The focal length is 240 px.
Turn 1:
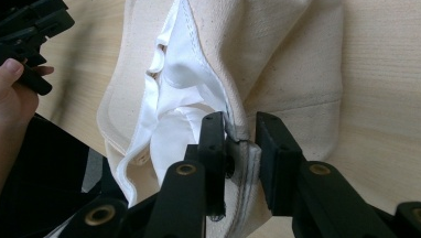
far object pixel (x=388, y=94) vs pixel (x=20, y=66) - Pixel (x=20, y=66).
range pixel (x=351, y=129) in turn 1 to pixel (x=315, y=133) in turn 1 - 1.0 inches.
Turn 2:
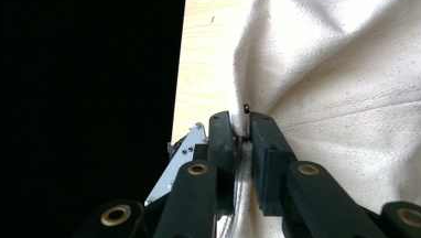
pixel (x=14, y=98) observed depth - 26.8 inches.
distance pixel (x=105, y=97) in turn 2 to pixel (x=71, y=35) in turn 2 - 8.1 inches.
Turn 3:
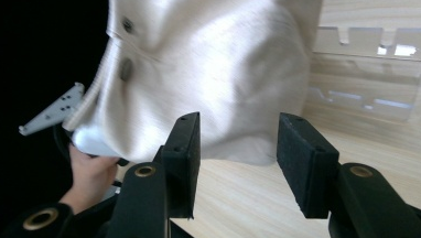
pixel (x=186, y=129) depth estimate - 3.7 inches.
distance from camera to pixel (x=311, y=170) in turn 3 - 3.0 inches.
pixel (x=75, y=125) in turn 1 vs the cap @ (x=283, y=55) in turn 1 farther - Pixel (x=75, y=125) in turn 1.
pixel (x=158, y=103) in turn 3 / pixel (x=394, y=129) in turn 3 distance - 9.5 inches.
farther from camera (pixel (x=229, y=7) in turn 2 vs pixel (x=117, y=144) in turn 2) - Pixel (x=117, y=144) in turn 2.
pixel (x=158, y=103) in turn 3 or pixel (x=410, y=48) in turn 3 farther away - Pixel (x=410, y=48) in turn 3.
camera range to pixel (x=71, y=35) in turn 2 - 27.8 inches.
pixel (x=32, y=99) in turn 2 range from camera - 27.6 inches.
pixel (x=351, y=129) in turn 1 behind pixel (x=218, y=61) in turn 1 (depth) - 2.1 inches.
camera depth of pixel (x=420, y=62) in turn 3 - 9.3 inches.
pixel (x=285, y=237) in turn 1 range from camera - 6.5 inches.
